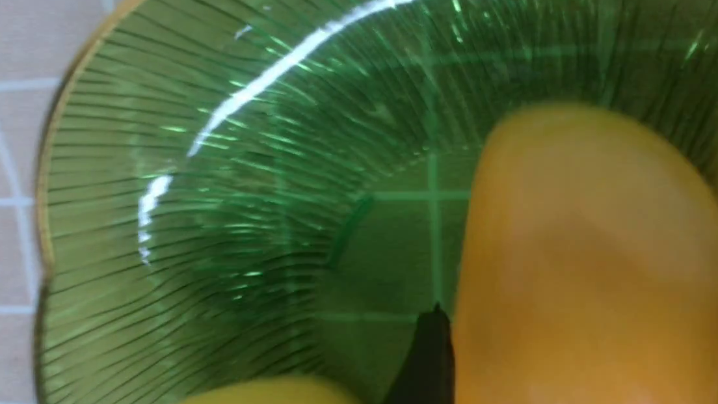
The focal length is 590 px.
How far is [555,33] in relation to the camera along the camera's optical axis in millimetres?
160

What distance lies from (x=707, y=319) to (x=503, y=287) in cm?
4.1

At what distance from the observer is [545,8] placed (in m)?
0.158

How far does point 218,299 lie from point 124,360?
34 mm

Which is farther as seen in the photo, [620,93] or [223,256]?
[223,256]

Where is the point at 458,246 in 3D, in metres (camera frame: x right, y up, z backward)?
(0.032, -0.015, -0.189)

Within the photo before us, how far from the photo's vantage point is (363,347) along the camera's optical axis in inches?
7.97

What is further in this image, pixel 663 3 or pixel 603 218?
pixel 663 3

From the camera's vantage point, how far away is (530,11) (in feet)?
0.522

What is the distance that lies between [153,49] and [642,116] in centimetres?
13.9

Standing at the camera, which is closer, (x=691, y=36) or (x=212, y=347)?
(x=691, y=36)

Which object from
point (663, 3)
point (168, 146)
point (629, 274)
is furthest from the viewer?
point (168, 146)

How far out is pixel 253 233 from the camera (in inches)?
7.94

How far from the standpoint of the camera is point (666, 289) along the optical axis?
0.384 feet

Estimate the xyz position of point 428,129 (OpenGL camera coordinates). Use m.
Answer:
(0.022, 0.022, -0.183)

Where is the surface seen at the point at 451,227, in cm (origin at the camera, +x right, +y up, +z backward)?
(3.0, -0.8, -18.8)

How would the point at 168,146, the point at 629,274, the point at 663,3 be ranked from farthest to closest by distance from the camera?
the point at 168,146, the point at 663,3, the point at 629,274

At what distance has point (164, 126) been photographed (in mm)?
183

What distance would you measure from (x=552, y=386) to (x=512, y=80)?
9.1 cm

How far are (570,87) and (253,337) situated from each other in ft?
0.433

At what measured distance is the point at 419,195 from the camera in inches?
7.44

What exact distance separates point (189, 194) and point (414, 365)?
0.123 meters

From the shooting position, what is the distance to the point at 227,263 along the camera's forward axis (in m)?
0.203
